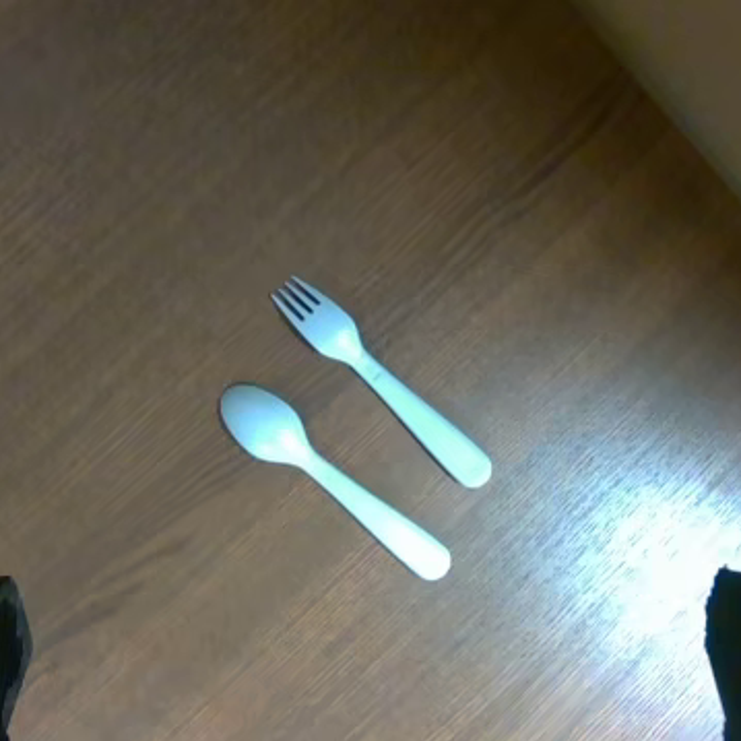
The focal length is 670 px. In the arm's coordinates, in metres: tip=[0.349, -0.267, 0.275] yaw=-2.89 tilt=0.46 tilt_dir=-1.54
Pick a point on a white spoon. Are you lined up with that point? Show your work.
White spoon: at (265, 426)
Spot straight below the gripper: (297, 443)
Error right in the image ≈ -0.017 m
Error up in the image ≈ 0.010 m
Image right, in the arm's axes = (cos(yaw), sin(yaw)) = (cos(-2.89), sin(-2.89)) = (-0.969, -0.249)
Image up, in the arm's axes = (-sin(yaw), cos(yaw)) = (0.249, -0.969)
Move = error right × image right + error up × image up = -0.017 × (-0.969, -0.249) + 0.010 × (0.249, -0.969) = (0.019, -0.005) m
New position = tip + move = (0.349, -0.267) + (0.019, -0.005) = (0.368, -0.272) m
Length of the move = √(0.019² + (-0.005)²) = 0.01965 m
Lined up (within 0.02 m)? 0.01965 < 0.02, so yes
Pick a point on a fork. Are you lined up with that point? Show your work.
Fork: at (320, 320)
Spot straight below the gripper: (297, 443)
Error right in the image ≈ 0.012 m
Error up in the image ≈ 0.067 m
Image right, in the arm's axes = (cos(yaw), sin(yaw)) = (cos(-2.89), sin(-2.89)) = (-0.969, -0.249)
Image up, in the arm's axes = (-sin(yaw), cos(yaw)) = (0.249, -0.969)
Move = error right × image right + error up × image up = 0.012 × (-0.969, -0.249) + 0.067 × (0.249, -0.969) = (0.005, -0.068) m
New position = tip + move = (0.349, -0.267) + (0.005, -0.068) = (0.354, -0.335) m
Length of the move = √(0.005² + (-0.068)²) = 0.068 m
Lined up (within 0.02 m)? 0.068 ≥ 0.02, so no
